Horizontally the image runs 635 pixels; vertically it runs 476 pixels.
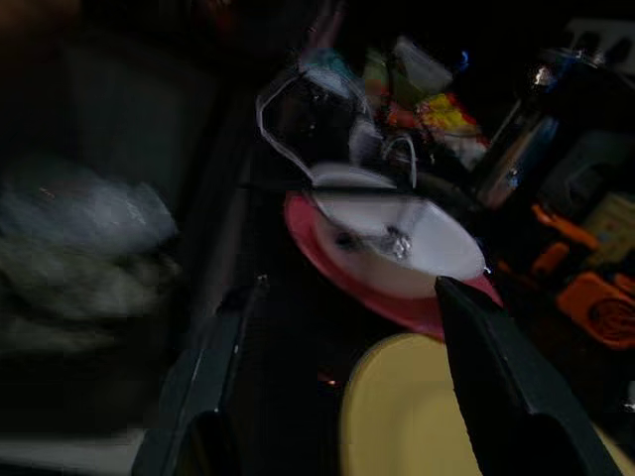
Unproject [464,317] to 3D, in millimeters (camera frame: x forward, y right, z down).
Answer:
(89, 33, 20)

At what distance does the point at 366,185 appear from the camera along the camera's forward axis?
39.2 cm

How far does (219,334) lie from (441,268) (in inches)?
11.59

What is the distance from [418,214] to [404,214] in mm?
15

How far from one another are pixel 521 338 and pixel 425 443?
0.175 m

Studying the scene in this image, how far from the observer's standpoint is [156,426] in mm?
65

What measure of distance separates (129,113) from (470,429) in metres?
1.031

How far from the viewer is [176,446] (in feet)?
0.201

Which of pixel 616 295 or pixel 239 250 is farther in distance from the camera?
pixel 616 295

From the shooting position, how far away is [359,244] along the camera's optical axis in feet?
0.987

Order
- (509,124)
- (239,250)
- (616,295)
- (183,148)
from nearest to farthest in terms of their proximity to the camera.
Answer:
(239,250), (616,295), (509,124), (183,148)

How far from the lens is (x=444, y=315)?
0.100m

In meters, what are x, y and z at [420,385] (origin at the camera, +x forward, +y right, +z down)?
(0.257, 0.066, 0.101)

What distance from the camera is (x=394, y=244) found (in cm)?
36.3

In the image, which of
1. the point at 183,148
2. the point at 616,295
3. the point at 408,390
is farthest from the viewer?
the point at 183,148

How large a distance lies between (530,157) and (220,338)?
0.586m

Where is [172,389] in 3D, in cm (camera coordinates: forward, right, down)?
(7.0, -2.6, 2.8)

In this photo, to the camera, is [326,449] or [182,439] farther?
[326,449]

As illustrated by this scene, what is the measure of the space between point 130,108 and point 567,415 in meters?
1.058

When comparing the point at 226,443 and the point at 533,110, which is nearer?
the point at 226,443

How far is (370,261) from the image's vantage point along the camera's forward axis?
296 millimetres

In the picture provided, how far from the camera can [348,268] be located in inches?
12.11

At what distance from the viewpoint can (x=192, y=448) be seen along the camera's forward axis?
63 mm
